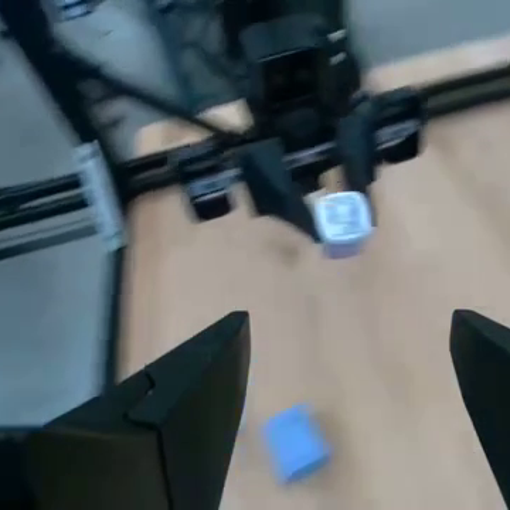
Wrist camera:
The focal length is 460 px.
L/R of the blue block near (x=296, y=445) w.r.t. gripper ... left
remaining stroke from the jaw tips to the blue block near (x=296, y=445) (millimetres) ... 235
